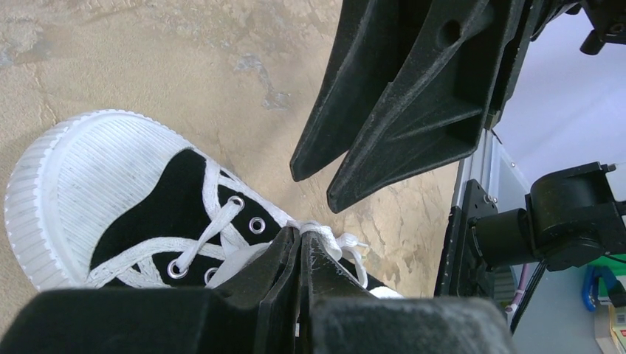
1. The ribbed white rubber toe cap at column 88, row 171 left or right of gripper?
left
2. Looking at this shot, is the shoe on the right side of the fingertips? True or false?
false
